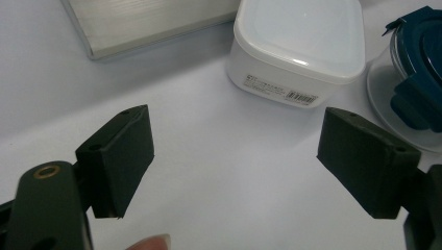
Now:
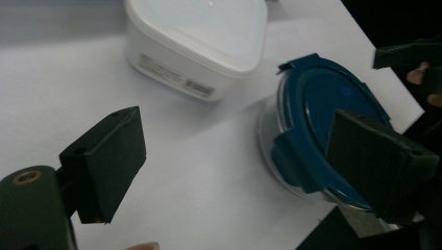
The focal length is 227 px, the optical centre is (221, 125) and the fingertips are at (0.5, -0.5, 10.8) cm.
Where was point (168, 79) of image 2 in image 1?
[270, 93]
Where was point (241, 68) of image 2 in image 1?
[345, 74]
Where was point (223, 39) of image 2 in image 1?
[324, 48]
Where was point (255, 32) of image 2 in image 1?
[354, 34]
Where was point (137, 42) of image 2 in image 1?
[242, 63]
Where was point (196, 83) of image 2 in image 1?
[298, 94]
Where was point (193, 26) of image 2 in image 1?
[294, 41]
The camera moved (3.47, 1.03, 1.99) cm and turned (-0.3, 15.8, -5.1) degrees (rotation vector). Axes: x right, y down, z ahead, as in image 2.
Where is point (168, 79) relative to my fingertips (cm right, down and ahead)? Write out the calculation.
Match in image 1: (270, 93)
Lens distortion: small
With the camera's turn undone = (270, 93) rotated by (0.3, -15.8, 5.1) degrees = (209, 94)
Parallax in x = 209 - 168 = 41 px
Pixels from centre = 209 - 221 = -12 px
Depth = (focal length * move right - pixels from centre * move ahead) / parallax = (227 * 3.47 - (-12) * 1.99) / 41 = (787.69 - (-23.88)) / 41 = 811.57 / 41 = 19.8 cm
Right of the camera = (x - centre x) * depth / focal length = (168 - 221) * 19.8 / 227 = -4.6 cm
Down from the camera = (y - centre y) * depth / focal length = (79 - 125) * 19.8 / 227 = -4.0 cm
Offset = (right, down, depth) - fingertips = (-4.6, -4.0, 19.8) - (0.5, -0.5, 10.8) = (-5.1, -3.5, 9.0) cm
Between the fingers? no
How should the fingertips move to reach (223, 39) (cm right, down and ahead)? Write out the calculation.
Match in image 1: (324, 48)
Lens distortion: small
With the camera's turn undone = (324, 48) rotated by (0.3, -15.8, 5.1) degrees = (261, 59)
Parallax in x = 261 - 223 = 38 px
Pixels from centre = 261 - 221 = 40 px
Depth = (focal length * move right - pixels from centre * move ahead) / parallax = (227 * 3.47 - 40 * 1.99) / 38 = (787.69 - 79.6) / 38 = 708.09 / 38 = 18.6 cm
Right of the camera = (x - centre x) * depth / focal length = (223 - 221) * 18.6 / 227 = 0.2 cm
Down from the camera = (y - centre y) * depth / focal length = (39 - 125) * 18.6 / 227 = -7.0 cm
Offset = (right, down, depth) - fingertips = (0.2, -7.0, 18.6) - (0.5, -0.5, 10.8) = (-0.3, -6.5, 7.8) cm
Between the fingers? no
